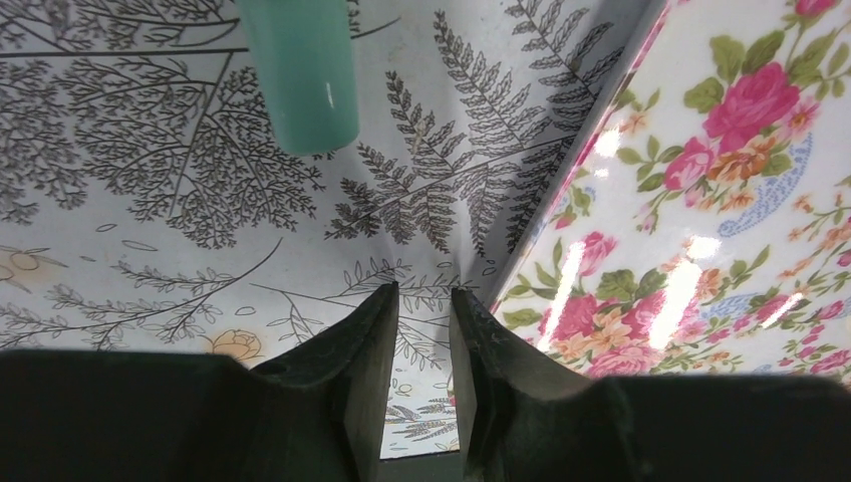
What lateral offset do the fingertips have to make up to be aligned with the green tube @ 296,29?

left by 2.1 centimeters

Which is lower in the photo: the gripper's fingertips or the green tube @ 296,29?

the gripper's fingertips

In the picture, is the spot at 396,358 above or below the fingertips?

below

